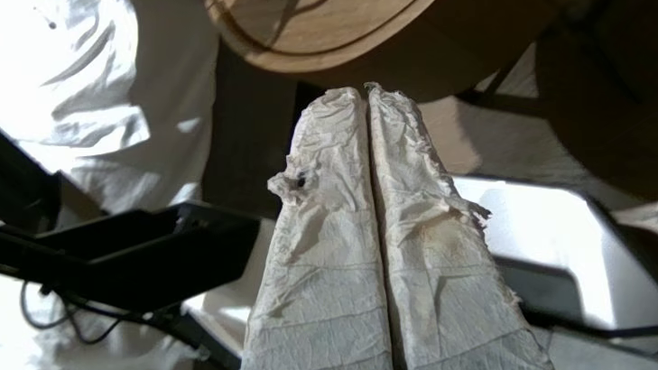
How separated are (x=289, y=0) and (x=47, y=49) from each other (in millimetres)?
498

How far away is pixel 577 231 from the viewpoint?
687 mm

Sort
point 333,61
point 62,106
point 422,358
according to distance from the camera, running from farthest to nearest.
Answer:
1. point 62,106
2. point 333,61
3. point 422,358

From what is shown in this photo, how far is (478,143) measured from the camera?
42.11 inches

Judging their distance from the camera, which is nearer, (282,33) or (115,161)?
(282,33)

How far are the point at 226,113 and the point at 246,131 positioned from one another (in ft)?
0.199

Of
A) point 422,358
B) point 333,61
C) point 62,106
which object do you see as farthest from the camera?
point 62,106

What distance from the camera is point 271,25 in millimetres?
543

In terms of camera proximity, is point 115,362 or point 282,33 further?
point 115,362

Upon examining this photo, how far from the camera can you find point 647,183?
88.5 centimetres

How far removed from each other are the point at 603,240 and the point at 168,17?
2.405 ft

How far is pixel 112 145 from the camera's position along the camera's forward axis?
858 mm

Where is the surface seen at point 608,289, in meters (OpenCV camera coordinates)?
(0.310, 0.115, 0.656)

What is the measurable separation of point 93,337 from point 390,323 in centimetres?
92.8

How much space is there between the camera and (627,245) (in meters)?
0.656

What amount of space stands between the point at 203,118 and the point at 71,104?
239mm

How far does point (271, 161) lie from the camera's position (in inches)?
45.26

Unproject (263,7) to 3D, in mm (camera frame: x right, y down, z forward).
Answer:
(-65, -174, 554)

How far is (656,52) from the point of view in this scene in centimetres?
89.4

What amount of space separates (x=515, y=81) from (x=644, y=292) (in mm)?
500

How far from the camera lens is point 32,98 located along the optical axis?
0.843 meters

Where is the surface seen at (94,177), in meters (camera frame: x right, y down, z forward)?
(-0.365, -0.012, 0.886)
